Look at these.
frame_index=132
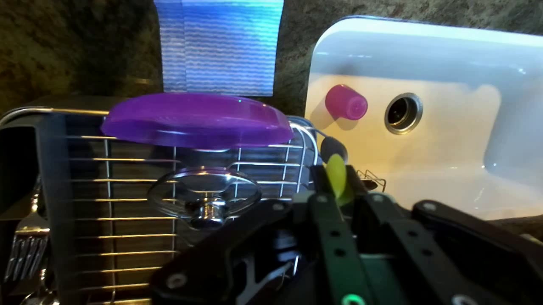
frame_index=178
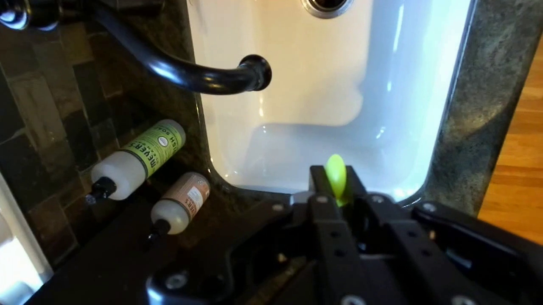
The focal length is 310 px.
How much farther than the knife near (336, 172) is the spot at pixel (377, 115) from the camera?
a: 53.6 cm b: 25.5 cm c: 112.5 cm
a
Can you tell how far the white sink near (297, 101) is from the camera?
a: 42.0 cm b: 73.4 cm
b
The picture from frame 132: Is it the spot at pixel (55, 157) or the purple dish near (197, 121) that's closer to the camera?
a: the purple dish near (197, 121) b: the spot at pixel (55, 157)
a
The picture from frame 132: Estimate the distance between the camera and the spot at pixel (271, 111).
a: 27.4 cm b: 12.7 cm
a
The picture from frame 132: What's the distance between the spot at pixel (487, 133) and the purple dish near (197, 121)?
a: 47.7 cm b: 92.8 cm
b
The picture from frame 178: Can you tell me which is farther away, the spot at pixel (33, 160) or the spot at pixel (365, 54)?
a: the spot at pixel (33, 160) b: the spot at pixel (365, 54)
b
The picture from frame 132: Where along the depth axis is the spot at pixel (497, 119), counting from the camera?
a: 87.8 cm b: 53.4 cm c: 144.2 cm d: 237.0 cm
a
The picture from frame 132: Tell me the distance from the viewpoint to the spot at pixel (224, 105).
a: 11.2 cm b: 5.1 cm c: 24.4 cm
c
